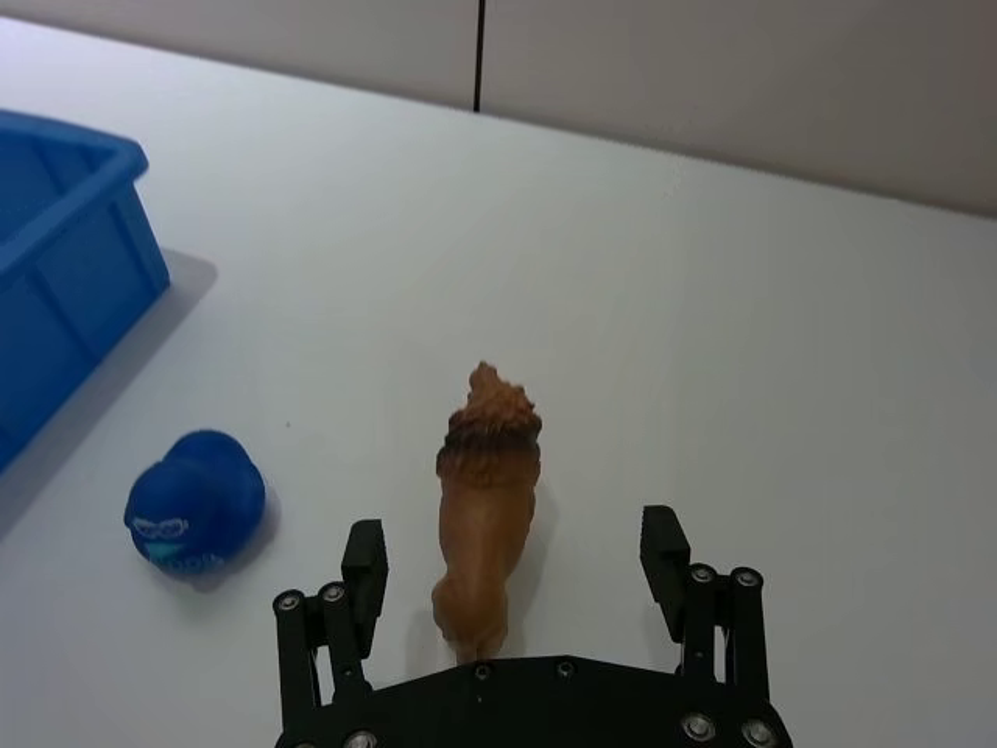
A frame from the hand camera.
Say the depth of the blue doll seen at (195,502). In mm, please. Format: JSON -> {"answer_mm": 193}
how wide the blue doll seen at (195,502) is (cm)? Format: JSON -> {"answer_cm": 4.6}
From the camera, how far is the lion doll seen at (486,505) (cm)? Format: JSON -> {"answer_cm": 18.2}
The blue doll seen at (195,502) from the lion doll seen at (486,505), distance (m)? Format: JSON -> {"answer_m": 0.093}
